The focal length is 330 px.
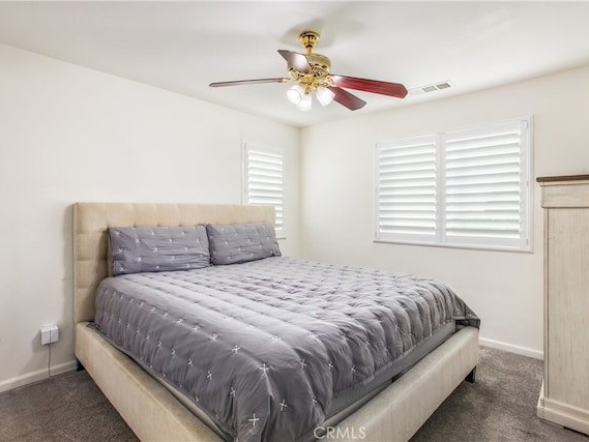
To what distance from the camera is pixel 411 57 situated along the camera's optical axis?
2603mm

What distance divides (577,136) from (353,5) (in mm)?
2266

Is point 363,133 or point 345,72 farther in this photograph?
point 363,133

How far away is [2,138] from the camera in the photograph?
2.34m

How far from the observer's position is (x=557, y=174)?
9.42 feet

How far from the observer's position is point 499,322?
126 inches

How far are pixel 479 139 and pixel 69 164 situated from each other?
3.75m

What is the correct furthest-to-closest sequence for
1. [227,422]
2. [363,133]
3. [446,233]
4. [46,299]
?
1. [363,133]
2. [446,233]
3. [46,299]
4. [227,422]

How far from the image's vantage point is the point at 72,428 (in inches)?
75.4

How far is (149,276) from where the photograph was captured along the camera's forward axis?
254 cm

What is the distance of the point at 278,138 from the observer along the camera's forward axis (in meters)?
4.52

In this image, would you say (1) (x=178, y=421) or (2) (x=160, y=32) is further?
(2) (x=160, y=32)

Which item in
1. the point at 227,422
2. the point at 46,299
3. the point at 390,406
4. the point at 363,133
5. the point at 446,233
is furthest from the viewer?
the point at 363,133

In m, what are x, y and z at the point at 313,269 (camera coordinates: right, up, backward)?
(0.16, -0.44, -2.94)

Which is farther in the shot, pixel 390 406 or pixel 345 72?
pixel 345 72

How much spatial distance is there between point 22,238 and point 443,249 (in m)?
3.81

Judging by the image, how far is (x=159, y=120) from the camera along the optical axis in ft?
10.7

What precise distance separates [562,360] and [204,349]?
2.10 metres

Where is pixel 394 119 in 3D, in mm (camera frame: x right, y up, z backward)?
(1174, 1189, -3883)

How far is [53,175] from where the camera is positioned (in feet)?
8.46

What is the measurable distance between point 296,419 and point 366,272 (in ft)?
5.67

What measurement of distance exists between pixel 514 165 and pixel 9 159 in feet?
13.7

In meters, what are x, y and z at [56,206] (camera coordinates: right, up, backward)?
(-1.91, 0.12, -2.59)
